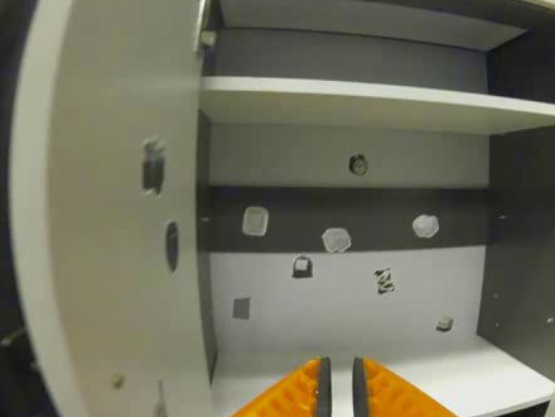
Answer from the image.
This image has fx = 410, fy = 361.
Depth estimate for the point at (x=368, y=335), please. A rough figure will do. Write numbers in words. Sixty centimetres.
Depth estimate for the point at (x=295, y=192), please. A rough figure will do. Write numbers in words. Fifty-eight centimetres.
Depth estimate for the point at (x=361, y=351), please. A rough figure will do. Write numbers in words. Fifty-nine centimetres.
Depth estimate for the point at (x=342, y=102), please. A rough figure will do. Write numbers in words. Thirty-five centimetres.
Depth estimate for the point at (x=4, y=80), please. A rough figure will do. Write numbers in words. Sixty-five centimetres.
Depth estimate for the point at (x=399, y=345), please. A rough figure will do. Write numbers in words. Sixty centimetres.
